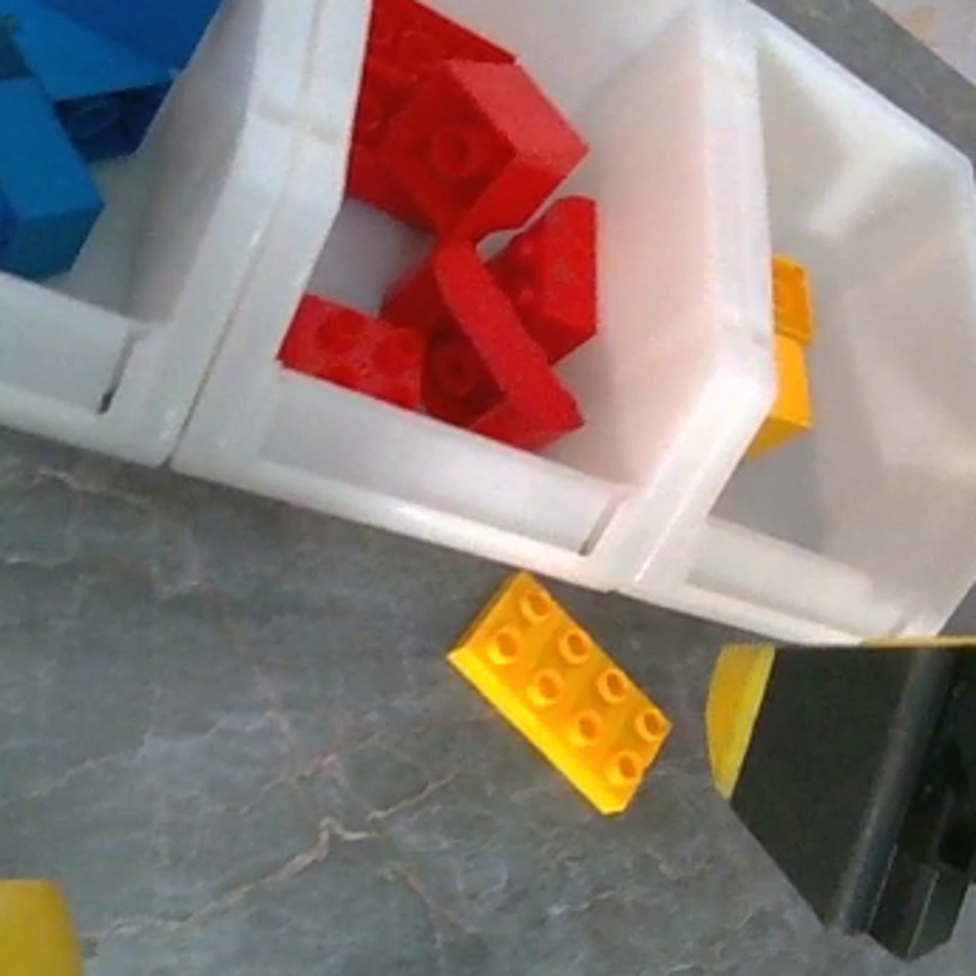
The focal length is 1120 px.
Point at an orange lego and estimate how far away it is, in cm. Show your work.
Location: (529, 656)
Edge pixels: (483, 612), (642, 771)
Size in pixels = √((642 - 483)² + (771 - 612)²) = 225 px
Physical size ≈ 6.2 cm
Depth = focal length × physical size / size in pixels = 1120 × 6.2 / 225 = 30.9 cm
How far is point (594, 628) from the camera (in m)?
0.329
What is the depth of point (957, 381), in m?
0.368
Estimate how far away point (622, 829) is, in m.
0.312
